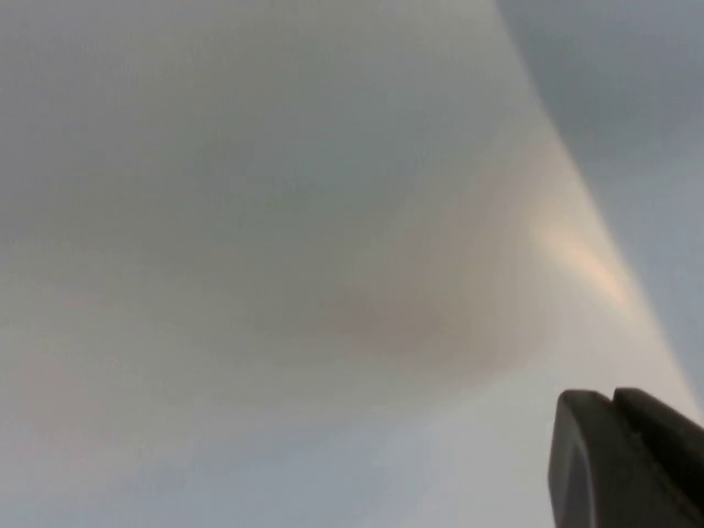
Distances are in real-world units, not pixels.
(1) So how far is the point at (381, 498) from the point at (370, 463)?
Solution: 0.4 inches
(2) Range to the point at (447, 496)?
[A] 9.7 inches [B] 6.5 inches
Solution: B
(3) Let me know the depth of the point at (381, 498).
[A] 11.6 inches [B] 6.5 inches
Solution: B
